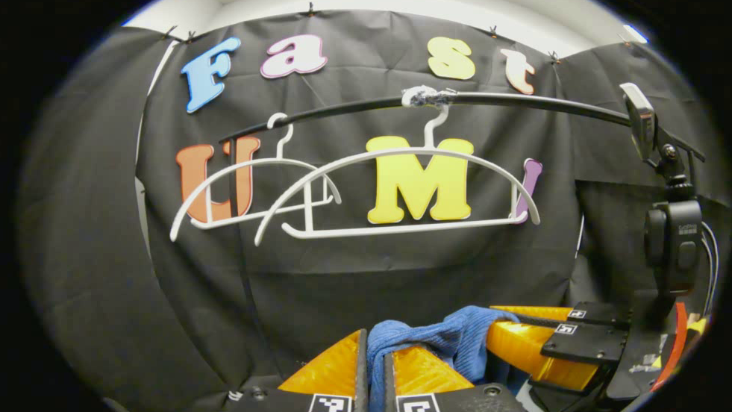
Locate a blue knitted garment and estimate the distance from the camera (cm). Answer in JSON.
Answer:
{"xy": [448, 335], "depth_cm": 11.6}

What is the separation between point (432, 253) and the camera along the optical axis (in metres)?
0.729

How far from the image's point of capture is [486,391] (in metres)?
0.050

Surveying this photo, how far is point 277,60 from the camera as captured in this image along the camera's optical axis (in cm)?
60.7

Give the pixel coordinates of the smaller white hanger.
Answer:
(275, 162)

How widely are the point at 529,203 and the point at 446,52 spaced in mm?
781

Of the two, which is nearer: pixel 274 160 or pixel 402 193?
pixel 274 160

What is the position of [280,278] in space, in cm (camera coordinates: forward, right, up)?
(68.3, -27.3, -25.4)

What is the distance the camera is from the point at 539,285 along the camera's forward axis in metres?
0.686

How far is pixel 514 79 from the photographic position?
702mm

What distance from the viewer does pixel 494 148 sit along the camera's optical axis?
725 millimetres

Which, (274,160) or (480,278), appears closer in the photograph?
(274,160)

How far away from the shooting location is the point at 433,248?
0.729 metres

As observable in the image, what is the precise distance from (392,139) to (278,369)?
0.876 meters

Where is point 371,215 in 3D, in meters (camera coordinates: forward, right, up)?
(0.701, 0.017, -0.031)

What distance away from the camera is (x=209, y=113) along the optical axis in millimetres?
591

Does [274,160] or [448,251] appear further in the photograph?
[448,251]

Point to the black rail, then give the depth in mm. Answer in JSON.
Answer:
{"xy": [497, 98], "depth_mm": 206}

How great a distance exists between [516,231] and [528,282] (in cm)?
23.2

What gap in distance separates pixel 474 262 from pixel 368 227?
1.311 feet

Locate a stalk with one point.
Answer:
[577, 107]
